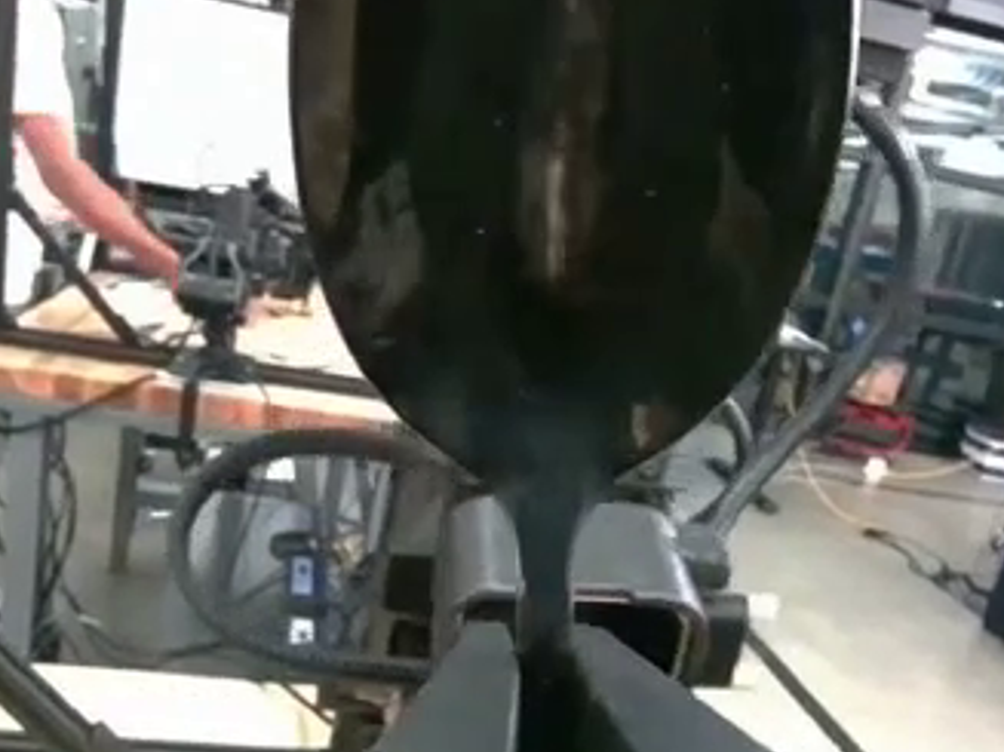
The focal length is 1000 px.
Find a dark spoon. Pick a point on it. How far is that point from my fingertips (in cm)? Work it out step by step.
Where the fingertips would meet: at (557, 676), depth ≈ 10.9 cm
Dark spoon: at (566, 118), depth ≈ 7.6 cm
Ahead = object depth - fingertip depth = 7.6 - 10.9 = -3.3 cm
Right of the fingertips ≈ -0.2 cm
Down from the fingertips ≈ -4.8 cm
Total distance = √(ahead² + right² + down²) = √((-3.3)² + (-0.2)² + (-4.8)²) = 5.8 cm
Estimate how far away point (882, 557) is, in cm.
426.9
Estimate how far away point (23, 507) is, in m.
1.58
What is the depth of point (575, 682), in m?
0.09
